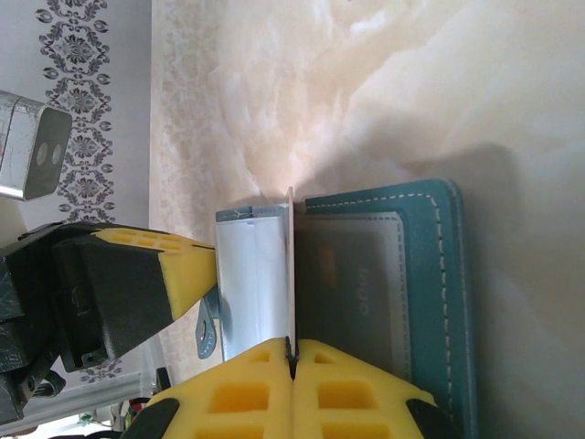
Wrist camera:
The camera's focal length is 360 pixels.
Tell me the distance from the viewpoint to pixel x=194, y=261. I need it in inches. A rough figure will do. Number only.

7

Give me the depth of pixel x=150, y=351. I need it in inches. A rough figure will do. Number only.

20

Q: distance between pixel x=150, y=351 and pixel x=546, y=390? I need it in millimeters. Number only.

538

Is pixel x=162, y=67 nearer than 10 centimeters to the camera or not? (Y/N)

N

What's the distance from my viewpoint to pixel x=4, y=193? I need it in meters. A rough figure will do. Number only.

0.15

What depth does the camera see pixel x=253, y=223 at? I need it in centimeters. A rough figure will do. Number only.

15

